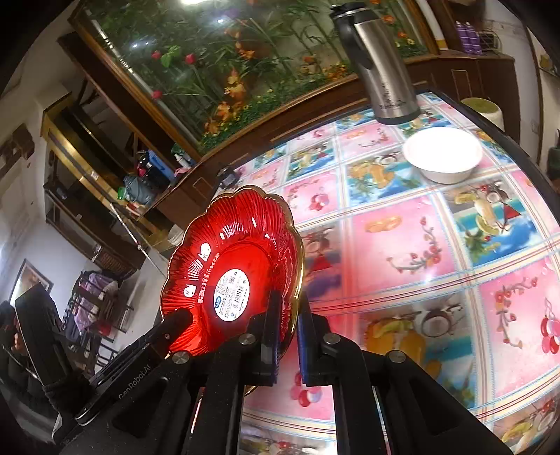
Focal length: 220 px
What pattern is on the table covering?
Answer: colourful squares with fruit and flowers
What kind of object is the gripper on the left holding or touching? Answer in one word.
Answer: dish
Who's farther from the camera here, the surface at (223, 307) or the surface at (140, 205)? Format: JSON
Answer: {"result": "surface at (140, 205)"}
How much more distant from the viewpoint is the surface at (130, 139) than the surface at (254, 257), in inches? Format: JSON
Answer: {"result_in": 57.2}
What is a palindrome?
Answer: A palindrome is a word or phrase that reads the same forwards and backwards.
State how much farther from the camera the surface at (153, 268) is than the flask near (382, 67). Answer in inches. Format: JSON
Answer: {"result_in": 96.5}
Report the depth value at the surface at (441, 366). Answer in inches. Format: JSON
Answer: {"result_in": 5.4}
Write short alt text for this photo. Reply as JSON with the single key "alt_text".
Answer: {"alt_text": "A black robotic gripper with a shiny red dish in front of it, over a table with a colourful patterned cover, a white bowl and a metal flask."}
